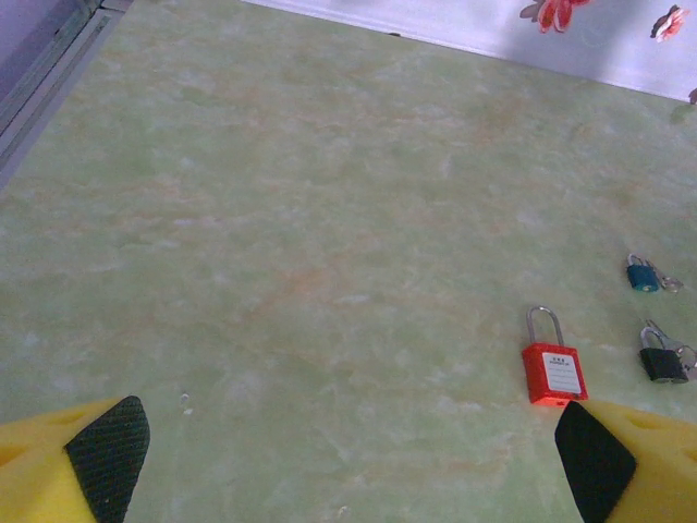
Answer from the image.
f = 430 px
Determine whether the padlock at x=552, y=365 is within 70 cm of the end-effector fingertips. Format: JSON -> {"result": true}
